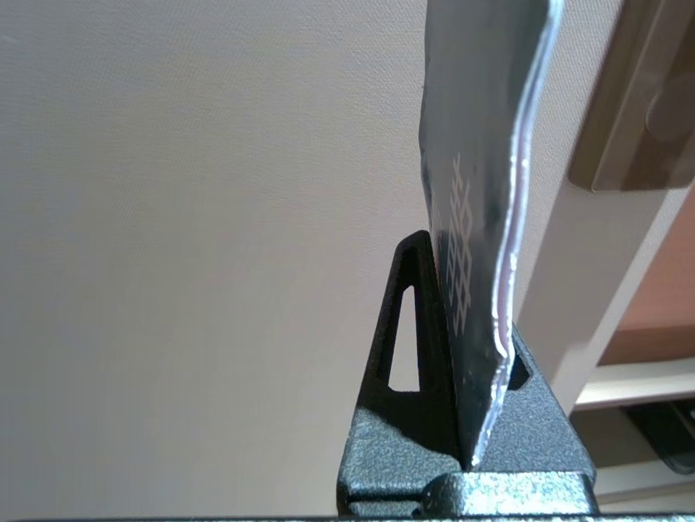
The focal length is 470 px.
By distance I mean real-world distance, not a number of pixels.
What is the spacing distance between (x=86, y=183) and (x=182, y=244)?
0.180ft

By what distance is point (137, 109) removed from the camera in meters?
0.22

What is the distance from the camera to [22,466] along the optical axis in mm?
385

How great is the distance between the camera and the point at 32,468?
0.39 meters

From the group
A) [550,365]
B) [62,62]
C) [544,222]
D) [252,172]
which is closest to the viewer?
[62,62]

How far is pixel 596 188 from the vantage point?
258mm

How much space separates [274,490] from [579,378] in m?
0.32

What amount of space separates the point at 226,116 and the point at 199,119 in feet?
0.04

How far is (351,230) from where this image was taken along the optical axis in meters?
0.28

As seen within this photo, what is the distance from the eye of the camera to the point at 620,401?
628mm

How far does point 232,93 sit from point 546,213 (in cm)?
19.5

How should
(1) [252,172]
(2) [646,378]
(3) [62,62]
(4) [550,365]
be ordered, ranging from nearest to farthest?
1. (3) [62,62]
2. (1) [252,172]
3. (4) [550,365]
4. (2) [646,378]

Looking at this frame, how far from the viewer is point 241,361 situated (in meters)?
0.34

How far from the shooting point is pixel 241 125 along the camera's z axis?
0.762 ft

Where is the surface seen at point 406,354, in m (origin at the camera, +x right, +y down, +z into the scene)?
(0.045, 0.070, 0.354)

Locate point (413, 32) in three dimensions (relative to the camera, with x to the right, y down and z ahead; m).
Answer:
(0.030, -0.102, 0.211)

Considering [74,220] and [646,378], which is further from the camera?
[646,378]

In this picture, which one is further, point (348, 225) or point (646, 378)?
point (646, 378)

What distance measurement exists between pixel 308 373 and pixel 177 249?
14.4cm

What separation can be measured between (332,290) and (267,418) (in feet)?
0.49

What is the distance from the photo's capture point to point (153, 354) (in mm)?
326

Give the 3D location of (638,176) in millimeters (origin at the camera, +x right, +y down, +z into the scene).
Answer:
(166, -48, 255)
